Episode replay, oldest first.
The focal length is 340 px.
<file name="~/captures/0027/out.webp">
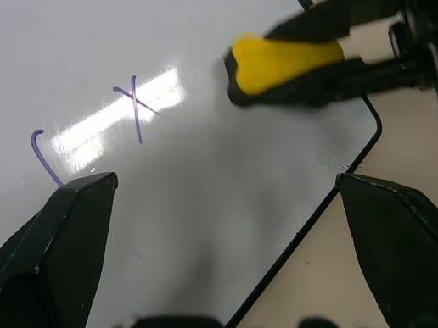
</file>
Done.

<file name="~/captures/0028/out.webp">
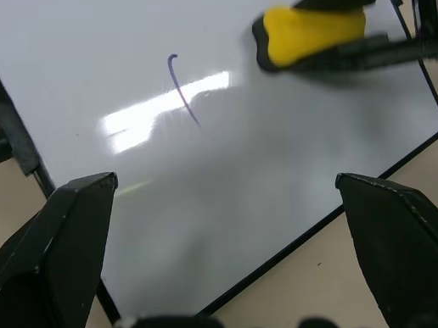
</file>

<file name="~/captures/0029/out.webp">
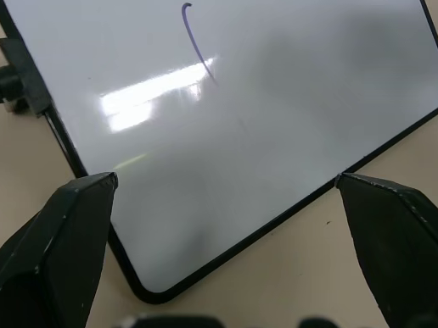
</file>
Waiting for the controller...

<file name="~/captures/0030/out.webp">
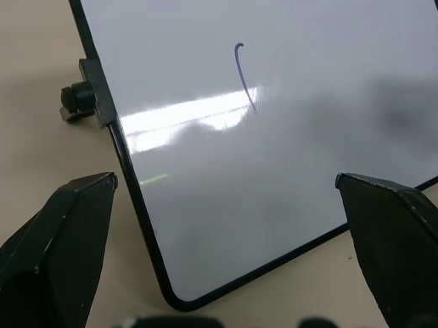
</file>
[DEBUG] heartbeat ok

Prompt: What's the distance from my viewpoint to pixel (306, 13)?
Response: 208 mm.

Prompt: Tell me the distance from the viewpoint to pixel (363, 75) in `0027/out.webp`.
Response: 164 mm.

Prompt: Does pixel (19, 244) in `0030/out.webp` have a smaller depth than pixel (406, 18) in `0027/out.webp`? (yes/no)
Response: Yes.

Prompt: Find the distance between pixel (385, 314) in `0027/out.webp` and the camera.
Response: 82 mm.

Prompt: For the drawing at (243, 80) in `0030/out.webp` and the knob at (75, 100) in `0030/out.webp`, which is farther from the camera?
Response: The drawing.

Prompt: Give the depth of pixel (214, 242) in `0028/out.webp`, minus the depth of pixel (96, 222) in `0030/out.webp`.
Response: 83 mm.

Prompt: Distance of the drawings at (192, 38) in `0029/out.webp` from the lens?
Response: 167 mm.

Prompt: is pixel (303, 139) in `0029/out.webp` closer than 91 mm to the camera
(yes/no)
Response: No.

